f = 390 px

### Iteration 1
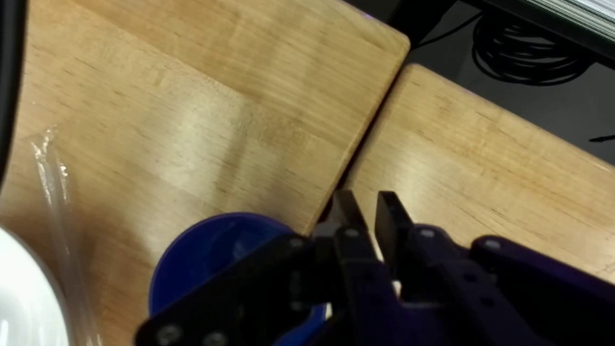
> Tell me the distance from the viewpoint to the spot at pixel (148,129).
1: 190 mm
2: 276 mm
2: 276 mm
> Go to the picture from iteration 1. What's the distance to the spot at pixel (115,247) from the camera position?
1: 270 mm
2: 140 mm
1: 270 mm
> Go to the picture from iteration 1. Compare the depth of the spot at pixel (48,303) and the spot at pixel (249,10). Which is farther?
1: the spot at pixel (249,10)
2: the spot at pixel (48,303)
1: the spot at pixel (249,10)

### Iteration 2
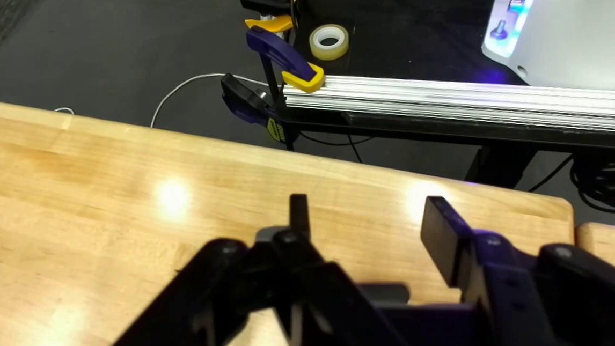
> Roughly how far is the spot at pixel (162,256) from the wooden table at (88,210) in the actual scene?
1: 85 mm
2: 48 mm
1: 85 mm

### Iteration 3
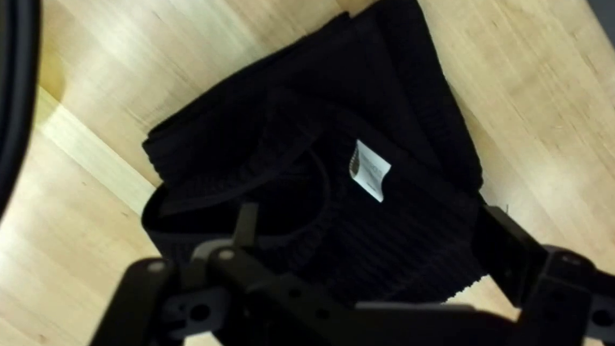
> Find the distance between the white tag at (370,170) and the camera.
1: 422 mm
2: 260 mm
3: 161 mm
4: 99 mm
2: 260 mm
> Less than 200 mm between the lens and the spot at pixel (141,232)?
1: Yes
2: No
2: No
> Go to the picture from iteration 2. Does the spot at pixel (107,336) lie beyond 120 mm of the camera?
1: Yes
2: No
1: Yes
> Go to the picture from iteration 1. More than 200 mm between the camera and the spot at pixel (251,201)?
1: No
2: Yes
2: Yes

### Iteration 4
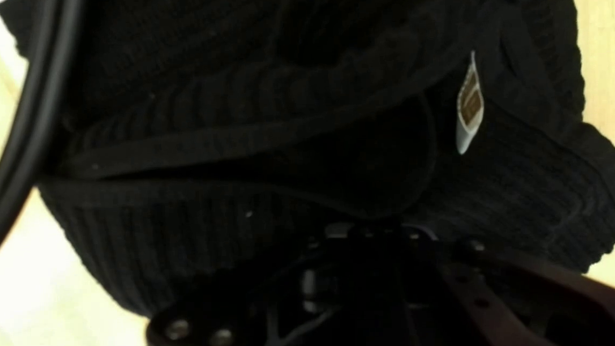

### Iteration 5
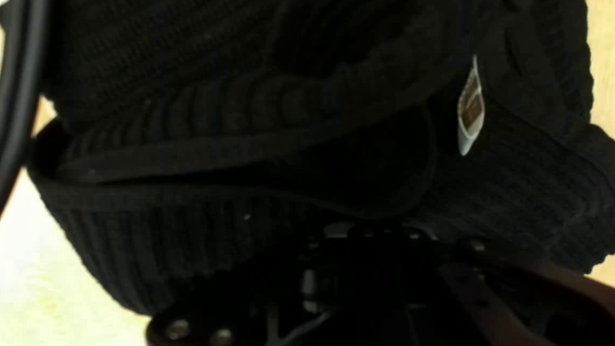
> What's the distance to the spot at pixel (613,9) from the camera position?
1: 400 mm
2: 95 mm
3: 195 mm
3: 195 mm
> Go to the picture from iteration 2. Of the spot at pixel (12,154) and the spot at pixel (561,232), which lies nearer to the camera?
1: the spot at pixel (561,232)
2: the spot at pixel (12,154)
1: the spot at pixel (561,232)
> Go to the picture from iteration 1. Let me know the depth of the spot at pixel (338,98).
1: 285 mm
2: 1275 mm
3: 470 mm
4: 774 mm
1: 285 mm

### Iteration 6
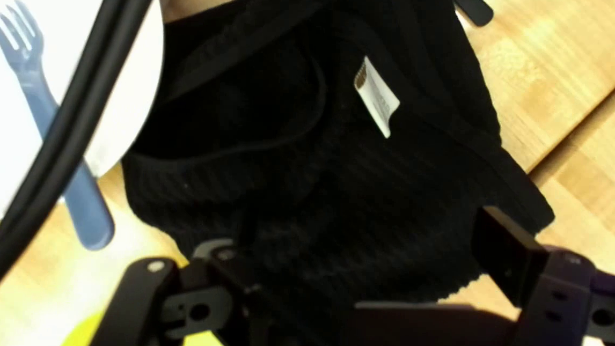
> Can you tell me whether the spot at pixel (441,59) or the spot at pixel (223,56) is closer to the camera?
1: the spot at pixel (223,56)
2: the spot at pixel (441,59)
1: the spot at pixel (223,56)
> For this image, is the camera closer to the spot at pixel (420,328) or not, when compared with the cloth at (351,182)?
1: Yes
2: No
1: Yes
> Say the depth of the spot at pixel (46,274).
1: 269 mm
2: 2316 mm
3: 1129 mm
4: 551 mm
1: 269 mm
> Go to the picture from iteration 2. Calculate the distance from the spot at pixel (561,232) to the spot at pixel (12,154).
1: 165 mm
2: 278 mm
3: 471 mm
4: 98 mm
3: 471 mm
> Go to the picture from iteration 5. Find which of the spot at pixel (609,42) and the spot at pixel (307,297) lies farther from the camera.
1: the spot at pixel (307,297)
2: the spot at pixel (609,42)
2: the spot at pixel (609,42)
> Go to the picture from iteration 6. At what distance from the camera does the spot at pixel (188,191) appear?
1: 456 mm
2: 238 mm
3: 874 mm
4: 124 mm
2: 238 mm
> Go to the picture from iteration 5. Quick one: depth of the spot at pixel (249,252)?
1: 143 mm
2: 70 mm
1: 143 mm
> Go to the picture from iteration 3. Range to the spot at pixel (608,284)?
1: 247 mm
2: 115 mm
2: 115 mm
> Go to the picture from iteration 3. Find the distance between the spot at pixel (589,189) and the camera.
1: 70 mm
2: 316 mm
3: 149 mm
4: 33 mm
2: 316 mm
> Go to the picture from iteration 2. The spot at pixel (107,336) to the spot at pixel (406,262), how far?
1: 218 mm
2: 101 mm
1: 218 mm
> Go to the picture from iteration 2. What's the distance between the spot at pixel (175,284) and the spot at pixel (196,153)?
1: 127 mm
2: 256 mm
2: 256 mm
